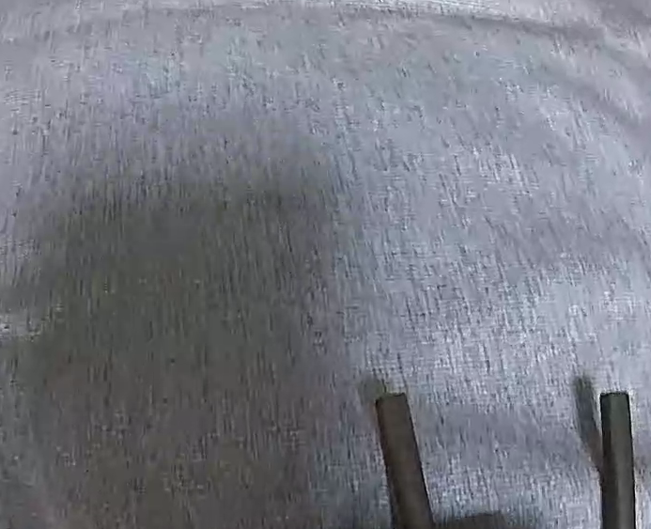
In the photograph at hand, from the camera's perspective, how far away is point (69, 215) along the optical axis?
137mm

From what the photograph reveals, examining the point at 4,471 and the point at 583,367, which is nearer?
the point at 4,471

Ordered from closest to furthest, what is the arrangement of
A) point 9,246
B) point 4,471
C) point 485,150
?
1. point 4,471
2. point 9,246
3. point 485,150

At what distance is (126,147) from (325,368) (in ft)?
0.262

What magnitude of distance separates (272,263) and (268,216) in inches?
0.51

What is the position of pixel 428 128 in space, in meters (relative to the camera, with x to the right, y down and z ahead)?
(0.028, -0.039, 0.159)

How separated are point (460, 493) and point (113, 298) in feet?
0.300

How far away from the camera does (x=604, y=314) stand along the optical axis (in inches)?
5.52

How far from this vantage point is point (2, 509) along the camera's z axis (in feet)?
0.349

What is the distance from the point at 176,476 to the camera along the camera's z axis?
0.114 m

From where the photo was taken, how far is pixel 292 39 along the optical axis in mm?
169

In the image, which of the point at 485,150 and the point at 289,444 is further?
the point at 485,150

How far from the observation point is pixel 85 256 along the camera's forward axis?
5.25 inches

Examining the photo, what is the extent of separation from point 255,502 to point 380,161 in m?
0.091

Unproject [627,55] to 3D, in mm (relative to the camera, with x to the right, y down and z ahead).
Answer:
(107, -85, 188)

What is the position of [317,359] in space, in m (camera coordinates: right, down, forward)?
(-0.002, 0.021, 0.128)

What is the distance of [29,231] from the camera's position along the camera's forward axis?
0.443ft

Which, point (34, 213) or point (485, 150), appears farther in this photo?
point (485, 150)

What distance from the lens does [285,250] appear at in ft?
0.453

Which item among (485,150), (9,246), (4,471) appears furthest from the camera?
(485,150)

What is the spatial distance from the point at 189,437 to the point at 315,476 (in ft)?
0.094

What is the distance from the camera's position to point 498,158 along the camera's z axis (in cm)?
15.7

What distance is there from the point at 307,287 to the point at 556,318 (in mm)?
63
